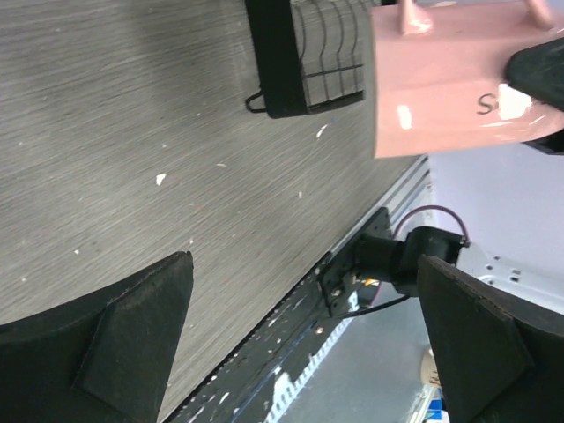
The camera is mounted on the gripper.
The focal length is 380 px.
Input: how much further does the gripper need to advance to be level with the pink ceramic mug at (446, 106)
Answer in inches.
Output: 3.0
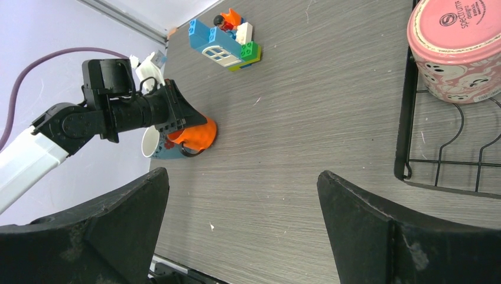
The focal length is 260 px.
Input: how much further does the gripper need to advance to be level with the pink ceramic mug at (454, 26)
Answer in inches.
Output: 5.3
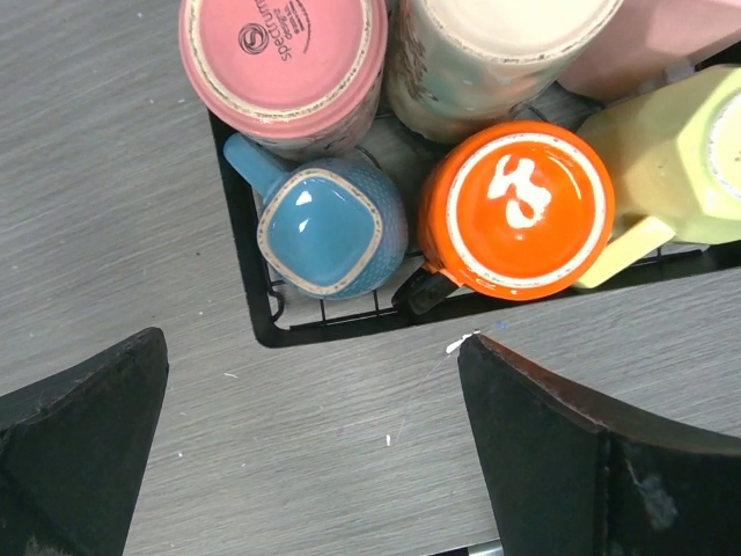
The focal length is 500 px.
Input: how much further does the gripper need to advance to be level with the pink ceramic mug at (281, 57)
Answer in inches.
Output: 4.6
